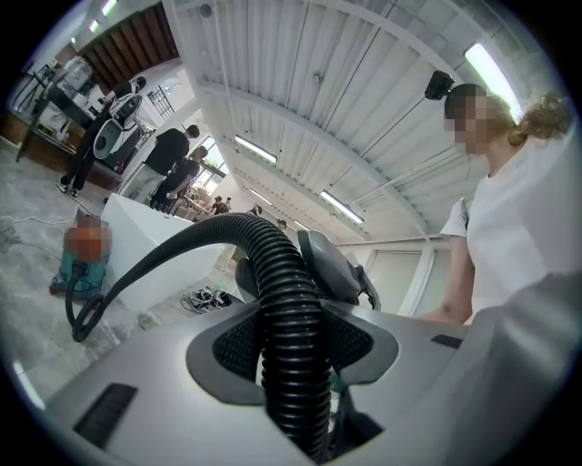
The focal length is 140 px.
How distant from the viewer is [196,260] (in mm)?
1252

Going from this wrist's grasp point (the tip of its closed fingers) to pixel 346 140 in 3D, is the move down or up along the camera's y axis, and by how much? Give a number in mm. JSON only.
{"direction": "up", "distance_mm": 1508}

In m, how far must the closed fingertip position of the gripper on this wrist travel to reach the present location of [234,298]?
1.809

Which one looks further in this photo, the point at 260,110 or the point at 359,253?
the point at 359,253

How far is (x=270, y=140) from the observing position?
2.758m

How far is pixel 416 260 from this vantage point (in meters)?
2.314

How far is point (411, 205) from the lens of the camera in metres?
1.970

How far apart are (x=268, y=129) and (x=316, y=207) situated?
271.7cm

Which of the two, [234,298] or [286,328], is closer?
[286,328]

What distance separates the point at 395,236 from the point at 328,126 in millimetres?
2899

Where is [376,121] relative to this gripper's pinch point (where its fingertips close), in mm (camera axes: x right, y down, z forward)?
(1064, -1471, 1147)

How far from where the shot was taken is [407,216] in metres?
2.017

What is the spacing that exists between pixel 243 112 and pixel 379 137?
105.13 inches

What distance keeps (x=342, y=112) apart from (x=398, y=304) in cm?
350.1

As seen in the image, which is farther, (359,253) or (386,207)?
(359,253)

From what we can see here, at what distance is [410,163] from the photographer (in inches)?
55.88

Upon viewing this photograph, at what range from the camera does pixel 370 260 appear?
363.2 cm

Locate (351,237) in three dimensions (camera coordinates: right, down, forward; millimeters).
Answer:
(2231, 66, 4745)

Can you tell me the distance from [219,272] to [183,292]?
1307 mm

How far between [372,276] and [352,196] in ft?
7.219

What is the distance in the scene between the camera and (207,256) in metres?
1.508

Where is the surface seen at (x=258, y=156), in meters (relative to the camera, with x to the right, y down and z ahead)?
(-0.883, -2.256, 3.561)

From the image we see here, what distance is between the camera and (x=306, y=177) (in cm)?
335.2

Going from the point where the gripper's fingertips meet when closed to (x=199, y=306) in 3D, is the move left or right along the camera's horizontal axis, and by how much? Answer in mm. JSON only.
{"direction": "left", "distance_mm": 905}

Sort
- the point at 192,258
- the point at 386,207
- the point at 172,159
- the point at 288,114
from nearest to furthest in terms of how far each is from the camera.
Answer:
1. the point at 192,258
2. the point at 172,159
3. the point at 288,114
4. the point at 386,207

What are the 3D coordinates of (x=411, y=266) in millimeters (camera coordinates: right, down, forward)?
(2636, 671, 2381)

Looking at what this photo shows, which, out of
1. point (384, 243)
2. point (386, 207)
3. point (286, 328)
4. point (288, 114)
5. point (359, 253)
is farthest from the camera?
point (359, 253)
